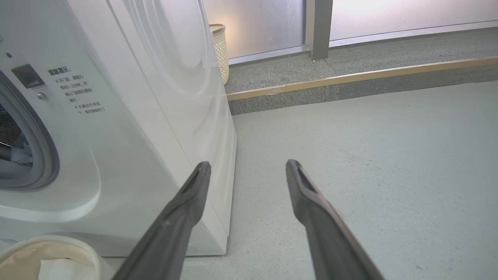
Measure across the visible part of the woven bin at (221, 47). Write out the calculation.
True size ≈ 22.0 cm
Opposite edges: (216, 24), (228, 73)
Apparent size = √((228 - 216)² + (73 - 24)²) = 50 px
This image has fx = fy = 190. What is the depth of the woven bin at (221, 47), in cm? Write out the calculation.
Depth = focal length × true size / apparent size = 190 × 22.0 / 50 = 83.6 cm
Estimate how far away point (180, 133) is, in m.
0.300
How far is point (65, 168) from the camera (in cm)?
28.4
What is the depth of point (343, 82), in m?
0.890
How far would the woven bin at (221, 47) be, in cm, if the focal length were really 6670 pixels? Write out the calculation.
Depth = focal length × true size / apparent size = 6670 × 22.0 / 50 = 2934.8 cm
